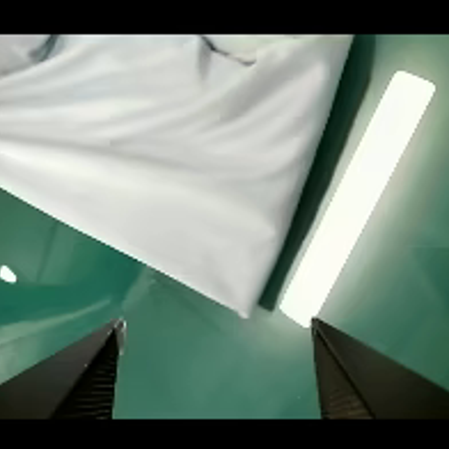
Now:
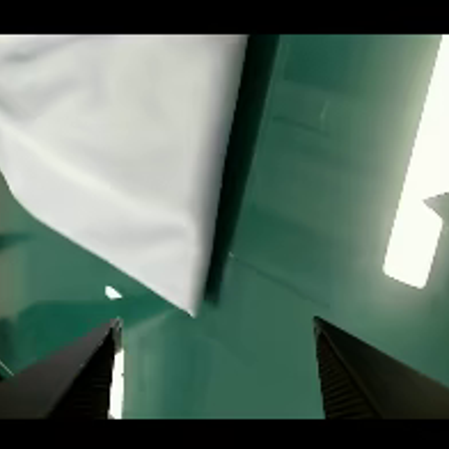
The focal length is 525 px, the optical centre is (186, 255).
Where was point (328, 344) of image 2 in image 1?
on the gripper
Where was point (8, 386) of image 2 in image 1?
on the gripper
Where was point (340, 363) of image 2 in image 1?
on the gripper
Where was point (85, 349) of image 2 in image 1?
on the gripper
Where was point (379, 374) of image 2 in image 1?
on the gripper
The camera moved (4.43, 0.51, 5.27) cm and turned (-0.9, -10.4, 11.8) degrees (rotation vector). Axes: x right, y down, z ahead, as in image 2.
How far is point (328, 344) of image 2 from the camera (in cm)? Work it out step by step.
Match in image 1: it moves with the camera, so can't triangulate
Depth: about 14.7 cm
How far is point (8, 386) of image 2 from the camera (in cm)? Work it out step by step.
Match in image 1: it moves with the camera, so can't triangulate
Depth: about 11.9 cm
